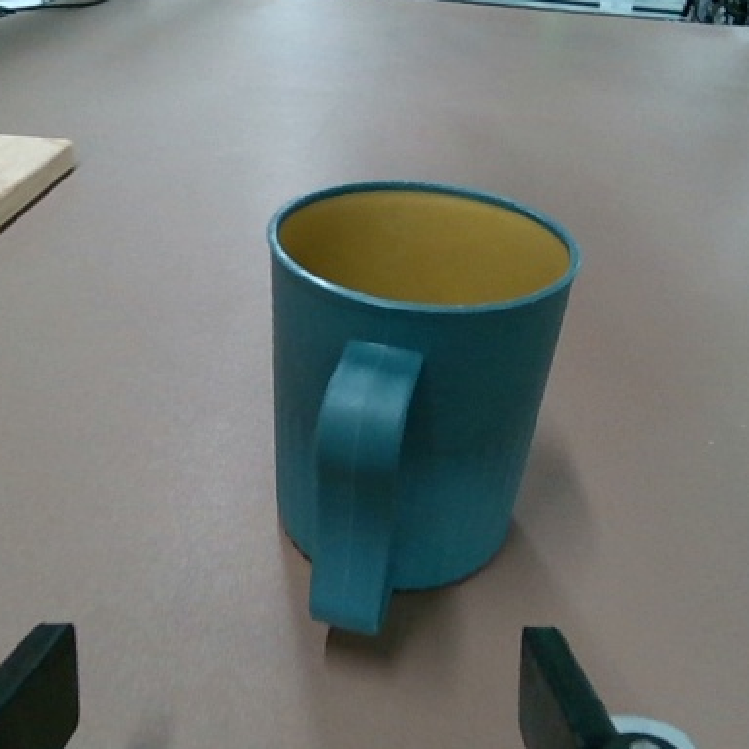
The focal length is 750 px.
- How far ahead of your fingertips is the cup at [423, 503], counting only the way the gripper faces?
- 3.2 centimetres.
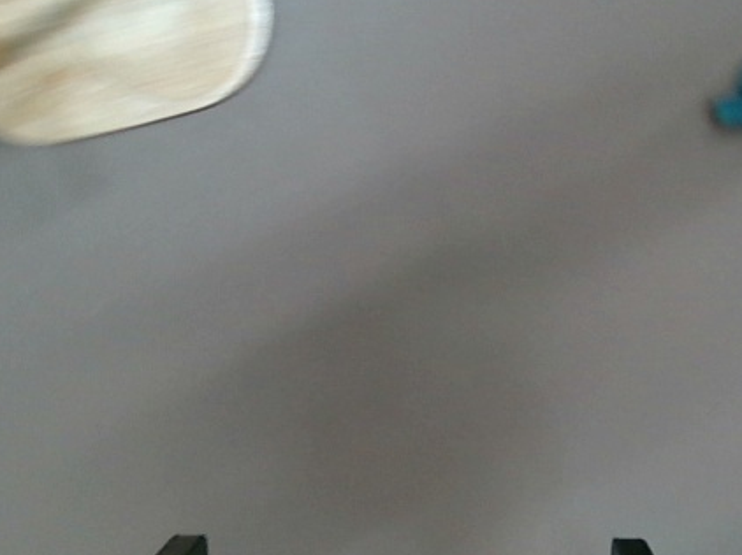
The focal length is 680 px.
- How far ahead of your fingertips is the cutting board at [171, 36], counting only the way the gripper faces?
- 31.4 centimetres.
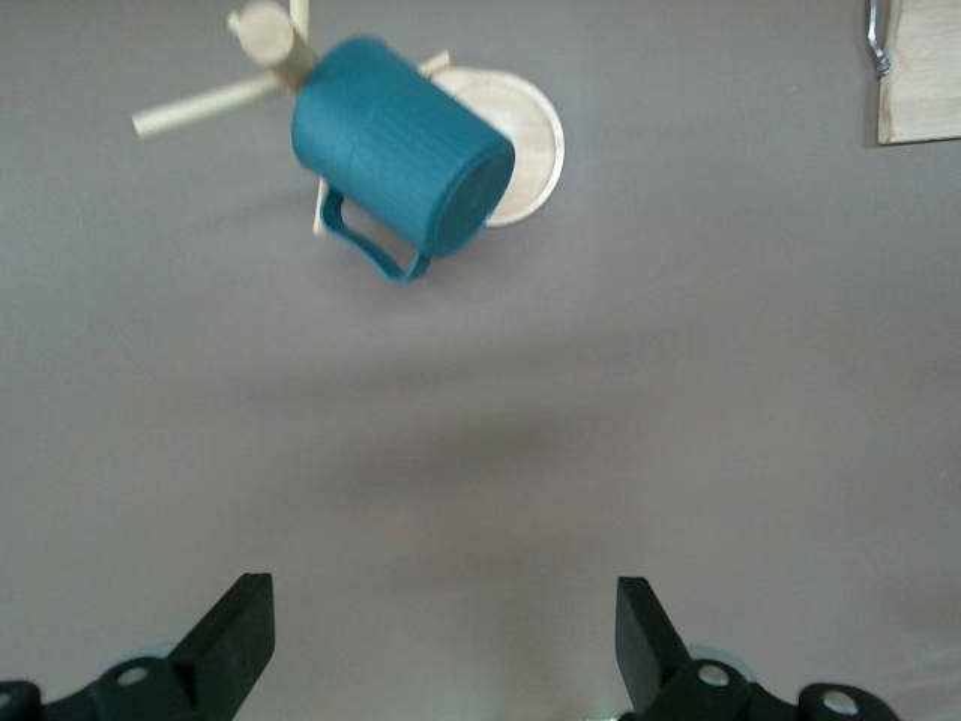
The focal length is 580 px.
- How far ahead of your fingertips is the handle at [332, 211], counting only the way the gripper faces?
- 25.9 centimetres.
